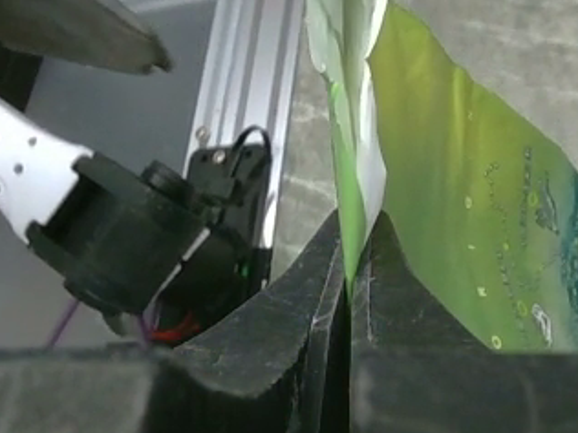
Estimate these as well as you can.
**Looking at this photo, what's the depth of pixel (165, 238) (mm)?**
It's roughly 427mm from the lens.

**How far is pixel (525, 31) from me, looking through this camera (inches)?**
I'd say 19.5in.

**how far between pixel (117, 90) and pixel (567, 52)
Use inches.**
That's roughly 15.7in.

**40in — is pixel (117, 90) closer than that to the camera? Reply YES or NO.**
YES.

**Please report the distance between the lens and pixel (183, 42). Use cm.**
The camera is 65.2cm from pixel (183, 42).

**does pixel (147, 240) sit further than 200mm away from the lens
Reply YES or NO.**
YES.

